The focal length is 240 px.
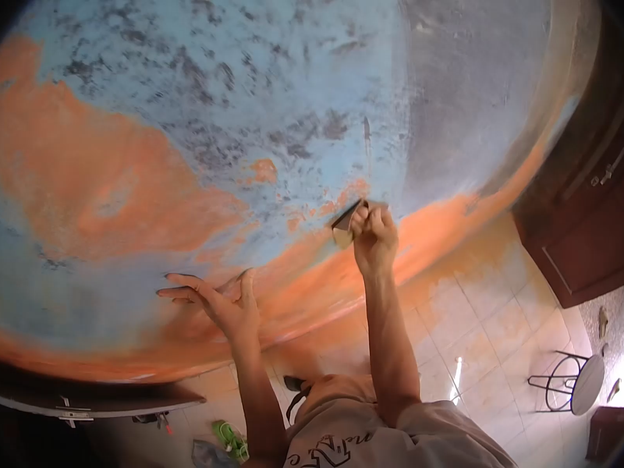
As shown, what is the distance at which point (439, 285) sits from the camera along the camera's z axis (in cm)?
116.6

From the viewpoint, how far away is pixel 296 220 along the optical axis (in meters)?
0.310

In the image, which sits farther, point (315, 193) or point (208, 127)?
point (315, 193)

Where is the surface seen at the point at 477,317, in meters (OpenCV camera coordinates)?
(0.931, 0.470, 1.050)

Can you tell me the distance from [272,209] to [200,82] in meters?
0.168

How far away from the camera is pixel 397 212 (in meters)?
0.415

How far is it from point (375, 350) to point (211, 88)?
0.393m

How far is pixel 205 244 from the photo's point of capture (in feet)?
0.881

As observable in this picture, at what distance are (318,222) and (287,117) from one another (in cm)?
17.6

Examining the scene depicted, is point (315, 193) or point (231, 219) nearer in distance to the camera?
point (231, 219)

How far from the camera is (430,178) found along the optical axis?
36.8cm

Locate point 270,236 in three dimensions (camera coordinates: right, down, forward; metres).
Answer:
(-0.055, 0.004, 0.316)

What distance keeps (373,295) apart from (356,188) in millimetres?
176

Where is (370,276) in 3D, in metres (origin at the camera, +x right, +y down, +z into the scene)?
(0.093, 0.069, 0.372)

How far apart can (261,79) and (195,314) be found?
1.429ft

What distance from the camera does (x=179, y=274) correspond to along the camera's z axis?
0.938 ft

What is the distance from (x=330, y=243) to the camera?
41.1cm

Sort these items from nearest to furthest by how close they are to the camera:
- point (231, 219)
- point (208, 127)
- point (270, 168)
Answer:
point (208, 127)
point (270, 168)
point (231, 219)

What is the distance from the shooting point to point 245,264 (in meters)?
0.347

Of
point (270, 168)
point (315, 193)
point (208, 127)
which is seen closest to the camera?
point (208, 127)

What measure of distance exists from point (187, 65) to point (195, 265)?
249 millimetres

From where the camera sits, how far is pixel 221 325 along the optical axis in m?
0.303
